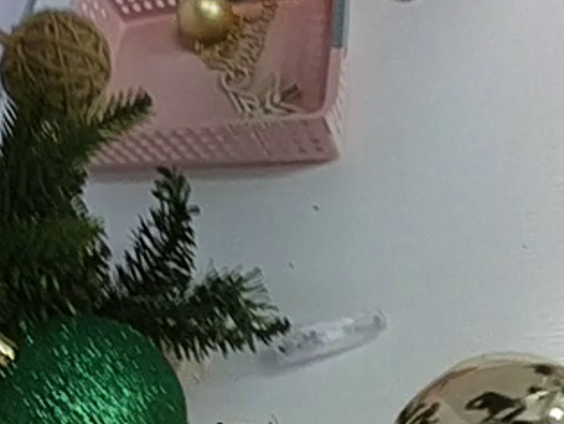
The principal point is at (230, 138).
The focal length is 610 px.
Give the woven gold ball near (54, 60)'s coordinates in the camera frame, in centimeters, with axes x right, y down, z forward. (-8.0, -3.6, 26.7)
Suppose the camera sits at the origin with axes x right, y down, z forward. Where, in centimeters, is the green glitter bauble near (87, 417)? (-4.6, 9.0, 18.0)
